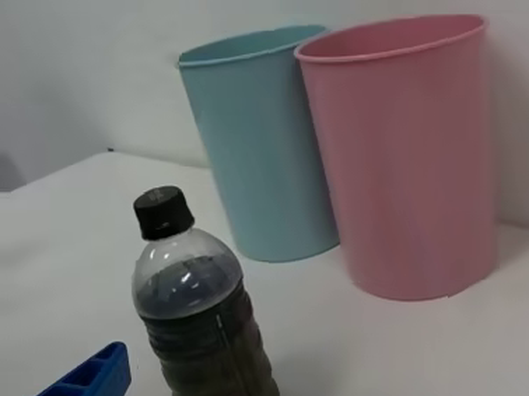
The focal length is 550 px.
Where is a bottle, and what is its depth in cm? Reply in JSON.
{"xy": [192, 300], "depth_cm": 32.3}
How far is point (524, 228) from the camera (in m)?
0.56
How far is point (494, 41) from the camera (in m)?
0.50
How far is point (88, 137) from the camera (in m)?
1.13
